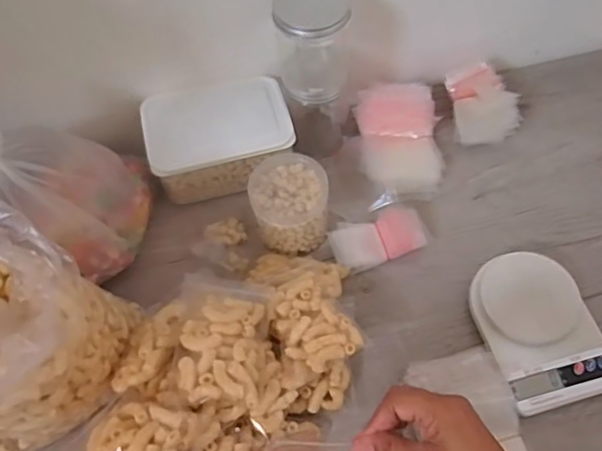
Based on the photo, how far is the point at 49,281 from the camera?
52.3 cm

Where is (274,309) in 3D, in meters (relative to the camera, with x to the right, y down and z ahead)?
(-0.029, 0.092, 0.647)

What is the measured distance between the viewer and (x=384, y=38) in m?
0.774

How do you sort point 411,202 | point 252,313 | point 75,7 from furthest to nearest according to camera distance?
point 411,202 → point 75,7 → point 252,313

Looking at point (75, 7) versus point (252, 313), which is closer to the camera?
point (252, 313)

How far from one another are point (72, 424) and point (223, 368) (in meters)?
0.171

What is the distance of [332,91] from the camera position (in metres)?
0.761

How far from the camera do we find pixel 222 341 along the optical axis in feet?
1.956

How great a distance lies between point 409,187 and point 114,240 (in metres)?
0.375

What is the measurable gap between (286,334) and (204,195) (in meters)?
0.245

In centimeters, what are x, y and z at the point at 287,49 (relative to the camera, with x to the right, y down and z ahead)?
(-1.7, -22.0, 74.4)

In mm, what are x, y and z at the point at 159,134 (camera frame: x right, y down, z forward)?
(-176, -114, 749)

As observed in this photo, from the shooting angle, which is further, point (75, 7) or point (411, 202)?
point (411, 202)

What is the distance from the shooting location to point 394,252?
74.2cm

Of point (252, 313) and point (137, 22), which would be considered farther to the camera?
point (137, 22)

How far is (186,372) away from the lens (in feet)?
1.909

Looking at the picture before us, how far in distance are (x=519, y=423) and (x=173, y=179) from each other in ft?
1.638

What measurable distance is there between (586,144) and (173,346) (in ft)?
2.038

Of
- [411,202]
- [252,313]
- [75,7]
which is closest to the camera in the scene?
[252,313]

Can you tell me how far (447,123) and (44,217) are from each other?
0.536 m

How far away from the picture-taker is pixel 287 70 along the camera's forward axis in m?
0.754

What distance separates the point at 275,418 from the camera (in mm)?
612

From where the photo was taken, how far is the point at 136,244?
2.432 feet
